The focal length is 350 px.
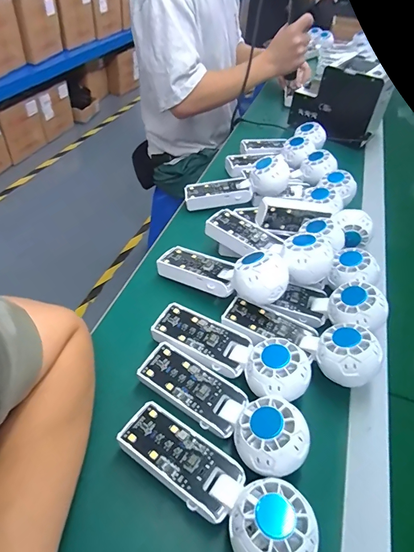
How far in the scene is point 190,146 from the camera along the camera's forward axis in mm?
1017

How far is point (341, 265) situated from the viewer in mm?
445

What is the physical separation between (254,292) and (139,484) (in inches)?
8.49

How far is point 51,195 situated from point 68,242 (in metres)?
0.243

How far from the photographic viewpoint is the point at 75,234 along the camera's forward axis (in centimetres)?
181.3

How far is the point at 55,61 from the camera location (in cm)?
191.1

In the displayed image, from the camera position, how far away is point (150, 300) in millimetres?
464

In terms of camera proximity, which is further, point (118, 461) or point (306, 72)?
point (306, 72)

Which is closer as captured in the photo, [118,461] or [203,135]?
[118,461]

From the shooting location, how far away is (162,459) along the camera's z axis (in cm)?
29.9

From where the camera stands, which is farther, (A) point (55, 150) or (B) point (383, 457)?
(A) point (55, 150)

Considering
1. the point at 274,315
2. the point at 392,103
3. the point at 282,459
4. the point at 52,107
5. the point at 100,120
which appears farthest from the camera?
the point at 100,120

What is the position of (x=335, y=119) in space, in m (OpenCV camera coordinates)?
(0.279, -0.341, 0.768)

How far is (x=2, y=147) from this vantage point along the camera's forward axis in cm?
180.8

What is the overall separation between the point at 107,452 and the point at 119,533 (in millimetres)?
63

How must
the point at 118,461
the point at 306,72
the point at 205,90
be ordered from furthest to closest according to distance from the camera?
1. the point at 306,72
2. the point at 205,90
3. the point at 118,461

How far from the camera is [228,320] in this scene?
1.335ft

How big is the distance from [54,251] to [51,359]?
5.454 feet

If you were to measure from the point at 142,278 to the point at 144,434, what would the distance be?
21.7 cm

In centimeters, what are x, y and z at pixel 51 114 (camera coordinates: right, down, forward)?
(-91.2, -94.9, 208.0)

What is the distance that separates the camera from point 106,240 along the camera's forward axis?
6.157ft

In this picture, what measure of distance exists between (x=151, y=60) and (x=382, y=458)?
0.877 meters

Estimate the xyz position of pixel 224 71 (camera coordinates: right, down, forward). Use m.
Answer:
(0.040, -0.460, 0.795)
